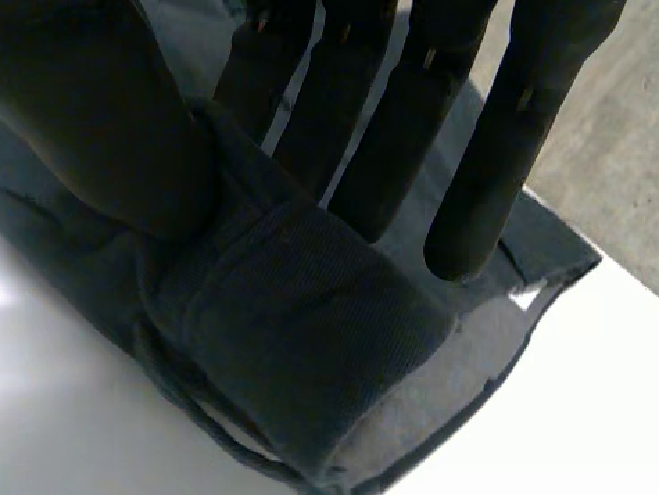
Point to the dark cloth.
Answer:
[305, 336]

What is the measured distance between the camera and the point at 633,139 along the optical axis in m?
0.593

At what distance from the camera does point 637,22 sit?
22.65 inches

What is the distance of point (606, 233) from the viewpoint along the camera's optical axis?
24.34 inches

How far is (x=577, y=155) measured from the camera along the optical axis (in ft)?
2.056

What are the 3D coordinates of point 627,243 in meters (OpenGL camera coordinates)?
(0.318, 0.004, -0.608)

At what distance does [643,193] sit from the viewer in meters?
0.594

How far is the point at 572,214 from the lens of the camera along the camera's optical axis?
0.636 metres

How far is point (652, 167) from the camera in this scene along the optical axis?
586mm

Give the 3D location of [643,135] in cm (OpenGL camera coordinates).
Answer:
(32.1, 11.5, -58.7)

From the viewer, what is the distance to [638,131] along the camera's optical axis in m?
0.590
